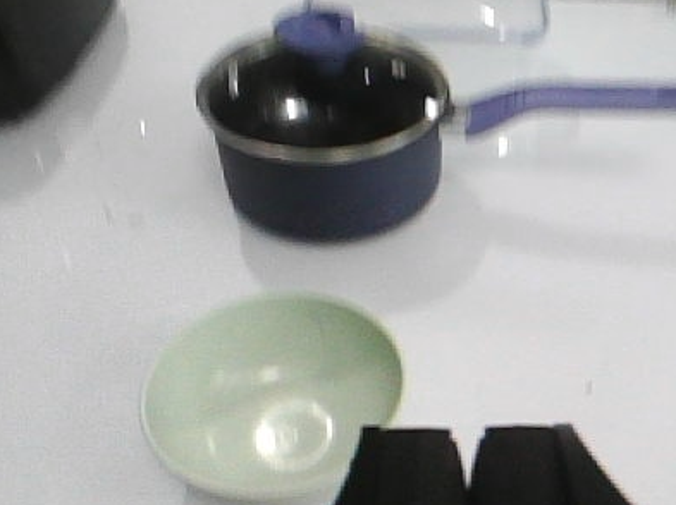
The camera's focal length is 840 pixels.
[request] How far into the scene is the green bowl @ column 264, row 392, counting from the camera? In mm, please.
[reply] 506 mm.
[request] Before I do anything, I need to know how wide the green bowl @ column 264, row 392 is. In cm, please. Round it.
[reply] 13 cm.
